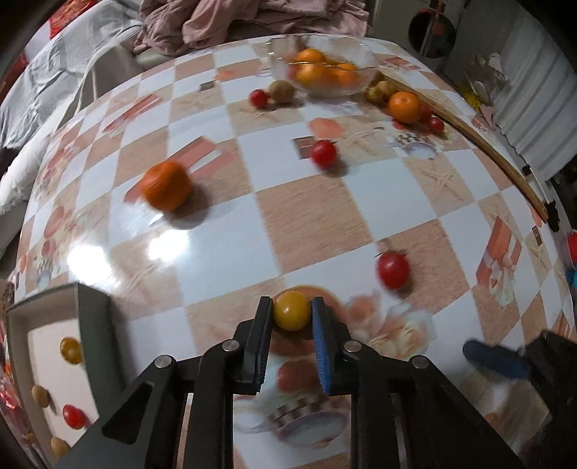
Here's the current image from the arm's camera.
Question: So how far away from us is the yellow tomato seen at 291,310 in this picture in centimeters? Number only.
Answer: 11.3

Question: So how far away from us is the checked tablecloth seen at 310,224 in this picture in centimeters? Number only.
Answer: 14.8

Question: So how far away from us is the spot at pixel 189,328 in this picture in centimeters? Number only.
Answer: 12.3

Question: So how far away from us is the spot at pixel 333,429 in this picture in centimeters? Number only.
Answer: 10.1

